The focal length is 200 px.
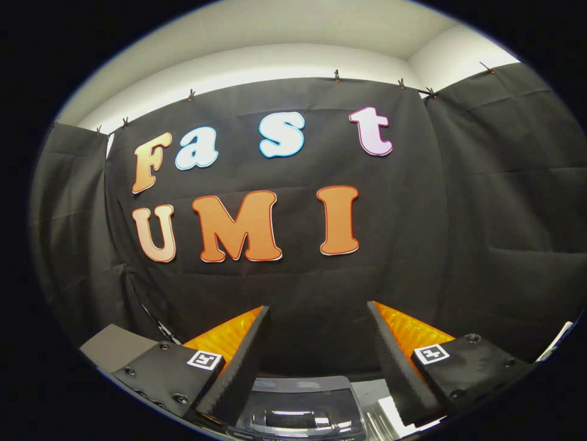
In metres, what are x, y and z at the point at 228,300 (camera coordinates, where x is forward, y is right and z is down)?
(0.816, -0.316, 0.422)

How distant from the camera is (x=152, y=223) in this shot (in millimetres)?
810

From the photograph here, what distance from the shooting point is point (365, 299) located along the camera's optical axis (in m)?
0.79

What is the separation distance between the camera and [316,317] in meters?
0.80

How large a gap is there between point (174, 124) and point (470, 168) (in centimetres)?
154.4

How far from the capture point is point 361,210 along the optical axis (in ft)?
2.55

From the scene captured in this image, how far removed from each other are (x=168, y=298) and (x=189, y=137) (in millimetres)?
972

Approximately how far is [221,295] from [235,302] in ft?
0.25

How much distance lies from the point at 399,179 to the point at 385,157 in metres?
0.13

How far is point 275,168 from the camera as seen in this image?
0.78m

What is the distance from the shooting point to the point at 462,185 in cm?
67.0

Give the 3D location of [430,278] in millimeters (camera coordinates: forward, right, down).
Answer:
(741, 655, 327)

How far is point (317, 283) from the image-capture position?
0.79m

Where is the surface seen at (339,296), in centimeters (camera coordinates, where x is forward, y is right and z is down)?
(79.2, 19.6, 38.3)

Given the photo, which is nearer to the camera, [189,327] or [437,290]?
[437,290]

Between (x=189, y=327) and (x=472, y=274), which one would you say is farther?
(x=189, y=327)

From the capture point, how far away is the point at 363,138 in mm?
764

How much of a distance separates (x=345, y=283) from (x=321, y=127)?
0.79 metres

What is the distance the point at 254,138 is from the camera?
784mm

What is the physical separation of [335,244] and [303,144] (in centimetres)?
49.4
